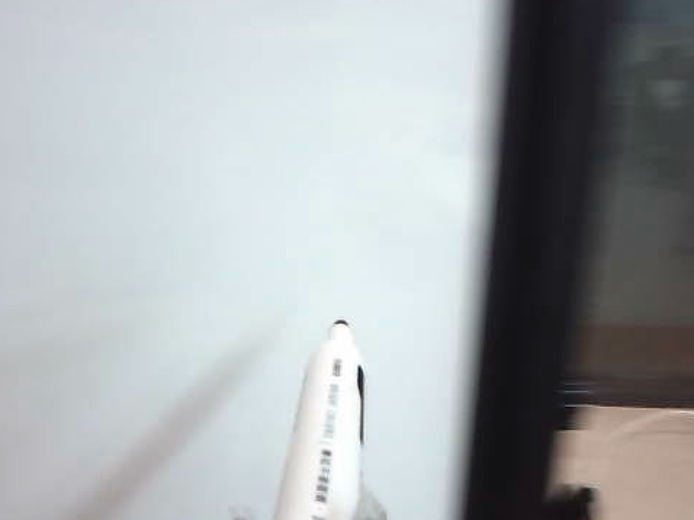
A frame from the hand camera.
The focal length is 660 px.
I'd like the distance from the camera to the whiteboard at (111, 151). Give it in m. 0.226m
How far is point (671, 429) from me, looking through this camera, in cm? 204.9cm
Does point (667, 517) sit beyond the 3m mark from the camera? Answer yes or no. no
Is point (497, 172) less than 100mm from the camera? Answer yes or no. no
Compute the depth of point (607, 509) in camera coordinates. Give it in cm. 163.1cm
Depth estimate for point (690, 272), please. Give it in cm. 202.3cm
